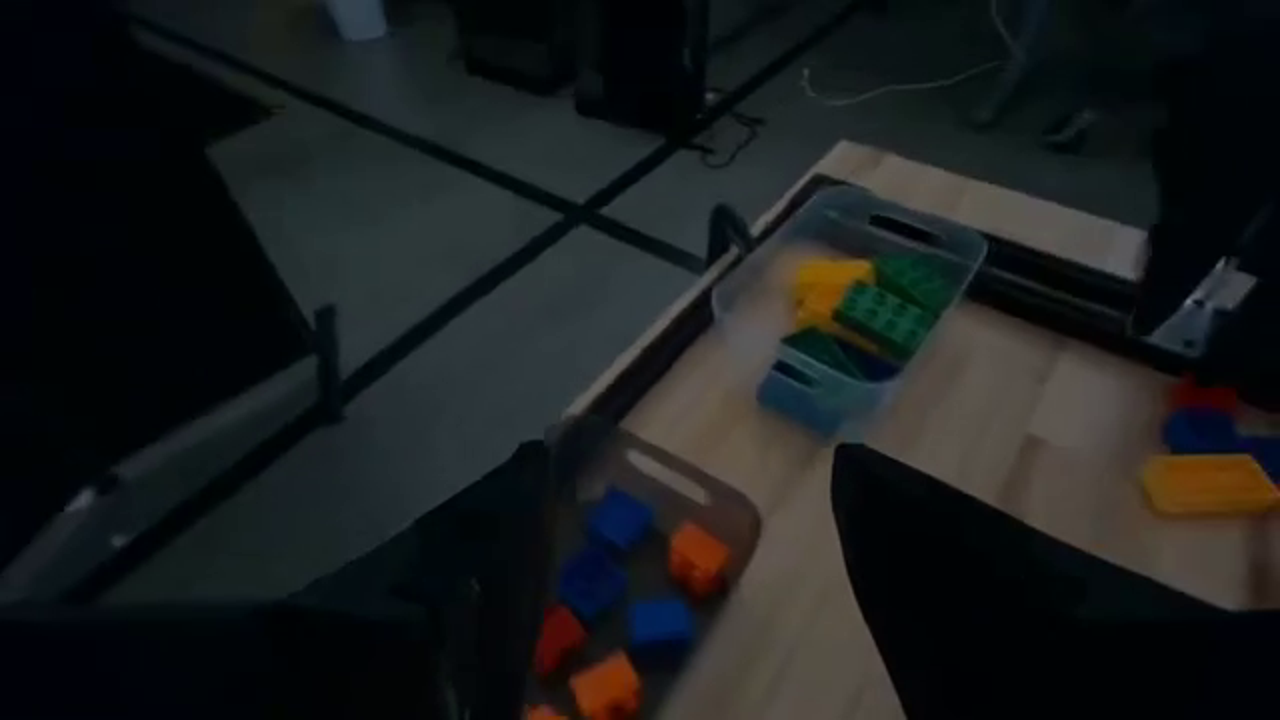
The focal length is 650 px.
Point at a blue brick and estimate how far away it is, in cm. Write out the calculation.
Location: (621, 521)
Endpoints: (596, 506), (642, 537)
Size in the image = √((642 − 596)² + (537 − 506)²) = 55 px
Physical size ≈ 3.5 cm
Depth = focal length × physical size ÷ size in the image = 650 × 3.5 ÷ 55 = 41.4 cm
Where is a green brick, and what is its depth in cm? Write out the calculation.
Location: (873, 313)
Endpoints: (847, 294), (921, 342)
Size in the image = √((921 − 847)² + (342 − 294)²) = 88 px
Physical size ≈ 6.1 cm
Depth = focal length × physical size ÷ size in the image = 650 × 6.1 ÷ 88 = 45.1 cm
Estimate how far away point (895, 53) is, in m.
2.759
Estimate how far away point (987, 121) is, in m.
2.336
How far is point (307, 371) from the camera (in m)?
1.623
